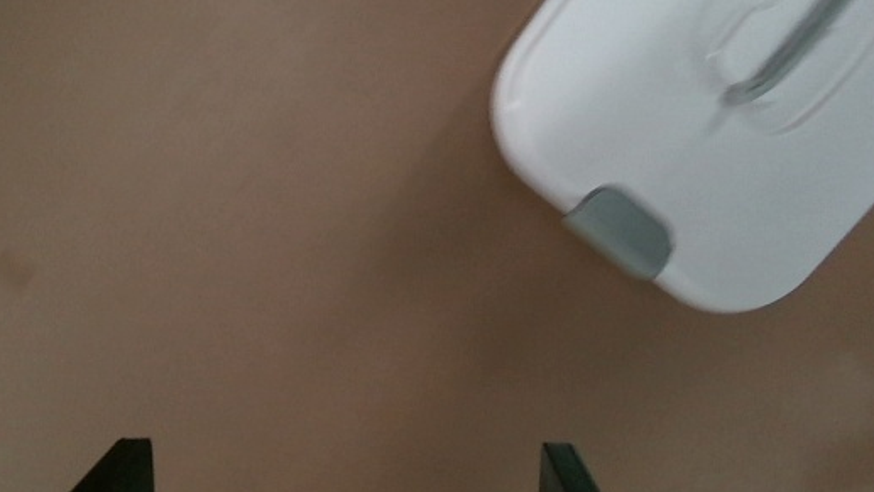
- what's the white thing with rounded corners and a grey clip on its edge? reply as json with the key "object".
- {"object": "container lid"}
- up or down, tool frame, gripper line to the lid at (741, 70), how far
Roughly is fine.
- Up: 12 centimeters.
- I'd like the distance from the camera to the lid at (741, 70). Roughly is fine.
- 38 centimeters.
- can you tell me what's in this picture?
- a white container lid with rounded corners and grey parts sits at the upper right on a plain brown surface, with two dark gripper tips at the bottom edge.
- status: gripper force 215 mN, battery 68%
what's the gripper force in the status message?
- 215 mN
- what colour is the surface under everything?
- it's brown.
